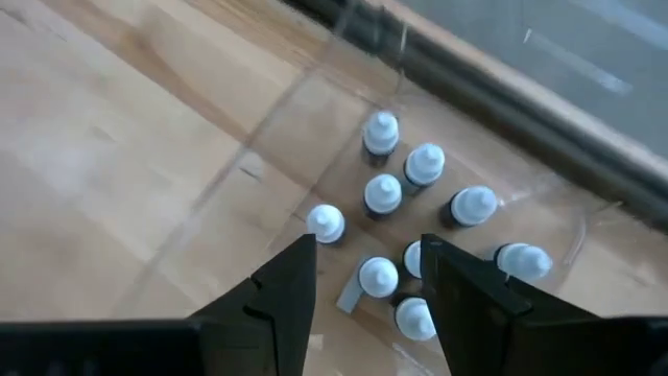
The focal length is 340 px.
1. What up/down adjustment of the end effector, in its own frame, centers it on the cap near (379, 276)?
3.4 cm down
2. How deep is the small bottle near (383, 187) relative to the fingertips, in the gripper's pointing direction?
5.2 cm
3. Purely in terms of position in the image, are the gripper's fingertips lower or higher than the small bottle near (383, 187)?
lower
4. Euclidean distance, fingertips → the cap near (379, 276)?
4.7 cm
